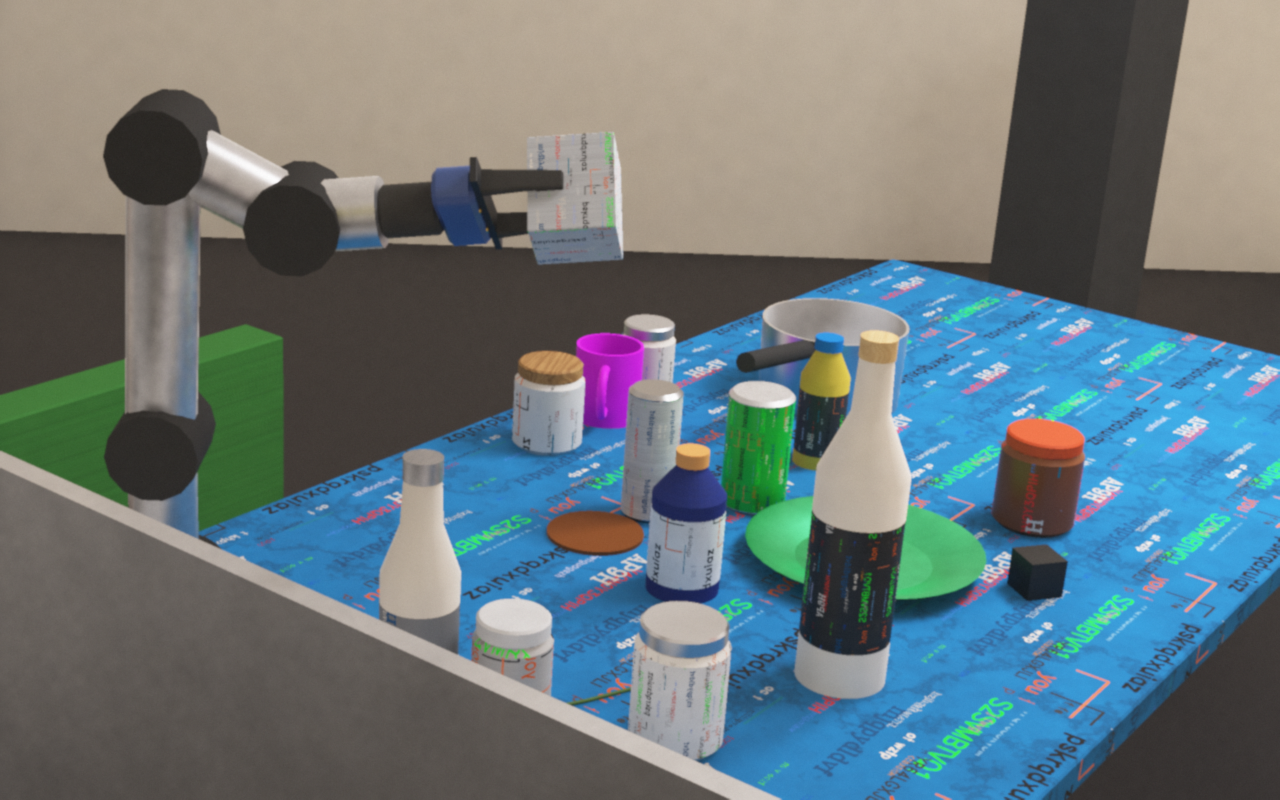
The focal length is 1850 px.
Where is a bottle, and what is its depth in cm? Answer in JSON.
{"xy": [686, 530], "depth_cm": 162.5}
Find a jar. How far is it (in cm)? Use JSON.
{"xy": [681, 678], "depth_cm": 137.2}
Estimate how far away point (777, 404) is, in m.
1.801
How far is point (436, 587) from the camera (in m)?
1.346
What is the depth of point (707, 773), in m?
1.095
